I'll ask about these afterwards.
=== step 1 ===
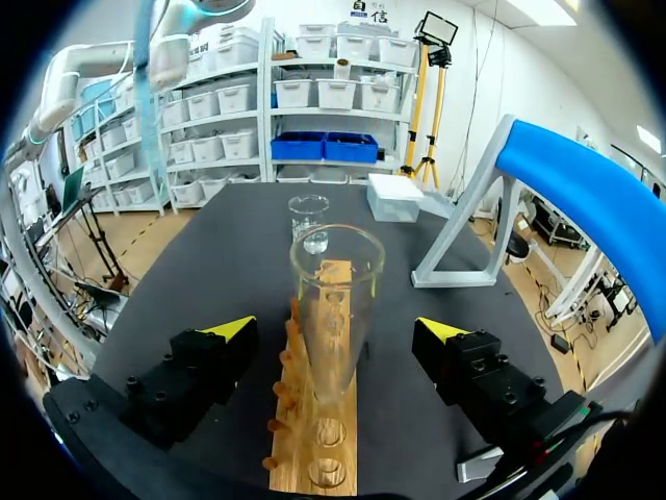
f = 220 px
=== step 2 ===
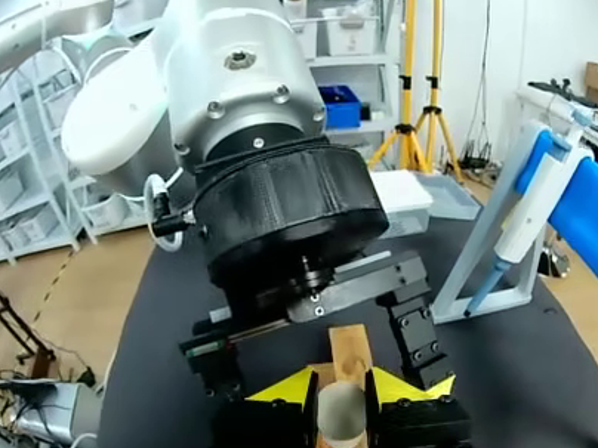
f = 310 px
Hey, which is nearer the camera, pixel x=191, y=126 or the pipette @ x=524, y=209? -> pixel x=191, y=126
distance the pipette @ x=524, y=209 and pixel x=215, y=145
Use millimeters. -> 230 millimetres
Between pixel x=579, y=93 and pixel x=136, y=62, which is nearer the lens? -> pixel x=136, y=62
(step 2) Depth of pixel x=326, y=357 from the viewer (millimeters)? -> 359 millimetres
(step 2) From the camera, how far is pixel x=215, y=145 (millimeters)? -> 159 millimetres
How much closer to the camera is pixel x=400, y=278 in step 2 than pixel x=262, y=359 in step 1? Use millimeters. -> 63 millimetres
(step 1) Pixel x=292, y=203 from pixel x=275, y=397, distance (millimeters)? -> 279 millimetres
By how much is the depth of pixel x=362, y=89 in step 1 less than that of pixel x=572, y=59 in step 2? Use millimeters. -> 411 millimetres
